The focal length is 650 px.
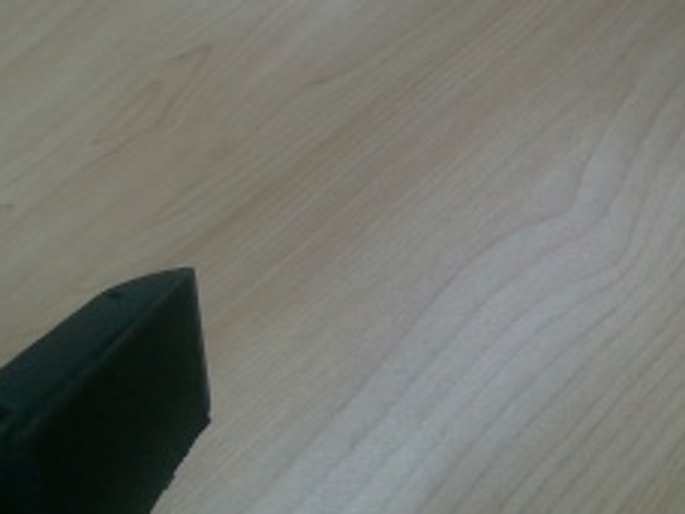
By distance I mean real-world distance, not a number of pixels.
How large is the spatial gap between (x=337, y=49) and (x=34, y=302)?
14.8 cm

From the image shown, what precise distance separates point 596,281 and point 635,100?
74 mm

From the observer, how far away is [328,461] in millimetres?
204

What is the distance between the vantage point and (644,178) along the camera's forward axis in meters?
0.216

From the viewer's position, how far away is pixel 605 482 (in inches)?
7.20

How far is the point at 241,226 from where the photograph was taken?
24.4 cm

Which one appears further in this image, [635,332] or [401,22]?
[401,22]

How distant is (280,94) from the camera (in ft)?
0.866

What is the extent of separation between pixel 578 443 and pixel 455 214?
8.6 centimetres

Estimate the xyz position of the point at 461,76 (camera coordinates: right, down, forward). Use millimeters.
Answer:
(46, -70, 249)

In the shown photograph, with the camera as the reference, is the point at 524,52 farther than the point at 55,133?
No

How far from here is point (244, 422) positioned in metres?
0.215

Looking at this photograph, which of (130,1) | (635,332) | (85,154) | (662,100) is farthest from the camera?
(130,1)

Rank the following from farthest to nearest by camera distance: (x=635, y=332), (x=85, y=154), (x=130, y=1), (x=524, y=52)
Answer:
1. (x=130, y=1)
2. (x=85, y=154)
3. (x=524, y=52)
4. (x=635, y=332)

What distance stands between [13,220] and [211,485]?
0.431ft

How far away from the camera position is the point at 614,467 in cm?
18.4

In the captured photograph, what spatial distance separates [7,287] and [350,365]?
0.131 m

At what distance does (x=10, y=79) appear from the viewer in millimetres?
297

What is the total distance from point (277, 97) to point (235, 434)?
129mm

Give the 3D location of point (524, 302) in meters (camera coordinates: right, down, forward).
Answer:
(0.060, 0.015, 0.209)

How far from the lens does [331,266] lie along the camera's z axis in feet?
0.754

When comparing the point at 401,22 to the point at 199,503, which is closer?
the point at 199,503

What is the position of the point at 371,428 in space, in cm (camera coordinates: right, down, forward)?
(0.9, 5.3, 20.5)
